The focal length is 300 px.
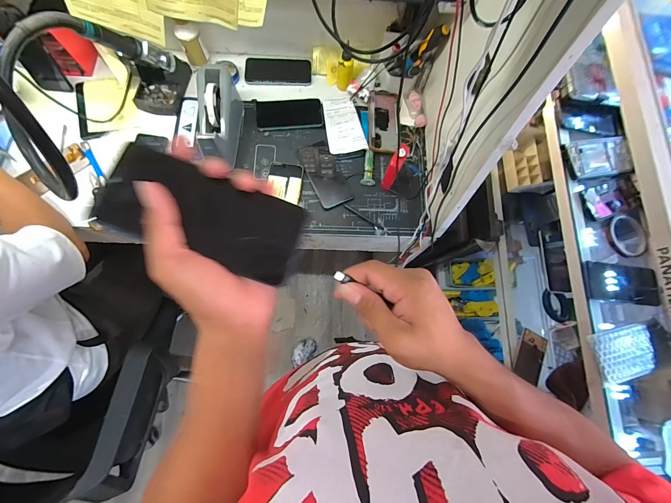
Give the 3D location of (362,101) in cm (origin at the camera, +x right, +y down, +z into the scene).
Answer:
(6.4, -35.7, 71.5)

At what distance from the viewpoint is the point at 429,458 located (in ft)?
0.654

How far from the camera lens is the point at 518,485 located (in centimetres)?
17.4

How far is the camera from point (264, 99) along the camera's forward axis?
0.724m

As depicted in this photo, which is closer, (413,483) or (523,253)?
(413,483)

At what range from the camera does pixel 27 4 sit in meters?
0.592

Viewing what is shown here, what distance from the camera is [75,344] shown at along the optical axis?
0.679m

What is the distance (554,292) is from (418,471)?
84.1cm

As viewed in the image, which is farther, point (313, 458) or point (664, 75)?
point (664, 75)

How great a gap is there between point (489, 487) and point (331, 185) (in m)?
0.581

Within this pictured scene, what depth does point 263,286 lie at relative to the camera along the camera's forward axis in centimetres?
26.1

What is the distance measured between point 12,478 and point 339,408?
1.639 metres

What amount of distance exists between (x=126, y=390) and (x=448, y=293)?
0.972 meters

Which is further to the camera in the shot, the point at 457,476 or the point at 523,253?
the point at 523,253

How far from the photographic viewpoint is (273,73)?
74.3cm

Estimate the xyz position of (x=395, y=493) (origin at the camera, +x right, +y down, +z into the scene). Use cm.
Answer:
(3.4, 13.9, 17.3)

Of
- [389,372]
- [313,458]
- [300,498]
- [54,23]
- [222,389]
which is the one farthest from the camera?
[54,23]

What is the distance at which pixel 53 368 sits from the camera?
2.104ft

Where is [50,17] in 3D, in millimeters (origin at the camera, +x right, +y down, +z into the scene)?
(-411, -339, 435)

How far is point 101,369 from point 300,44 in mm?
930

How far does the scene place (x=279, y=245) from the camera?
267mm

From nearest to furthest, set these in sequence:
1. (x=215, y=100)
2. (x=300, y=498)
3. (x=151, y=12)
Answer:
(x=300, y=498), (x=151, y=12), (x=215, y=100)

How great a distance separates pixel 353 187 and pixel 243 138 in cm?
28.1
